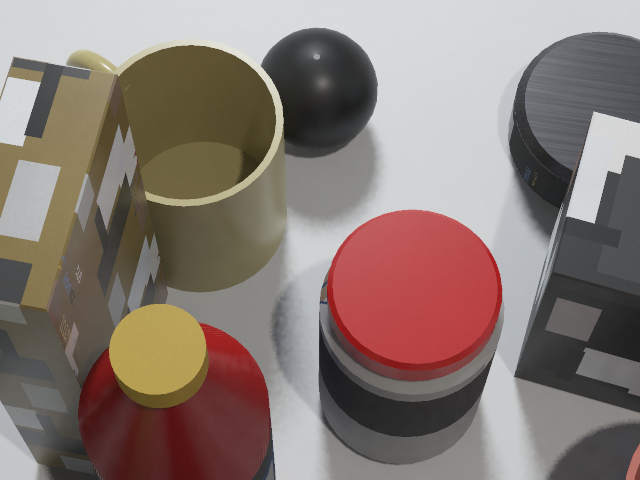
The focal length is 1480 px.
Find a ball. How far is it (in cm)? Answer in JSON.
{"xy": [322, 87], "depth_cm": 66.1}
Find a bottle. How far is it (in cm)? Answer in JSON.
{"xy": [175, 403], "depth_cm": 46.4}
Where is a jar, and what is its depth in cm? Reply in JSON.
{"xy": [407, 334], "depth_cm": 54.3}
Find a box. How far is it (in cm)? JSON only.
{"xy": [66, 245], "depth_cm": 47.5}
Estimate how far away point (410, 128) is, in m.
0.713
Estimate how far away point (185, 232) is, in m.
0.618
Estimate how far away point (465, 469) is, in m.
0.642
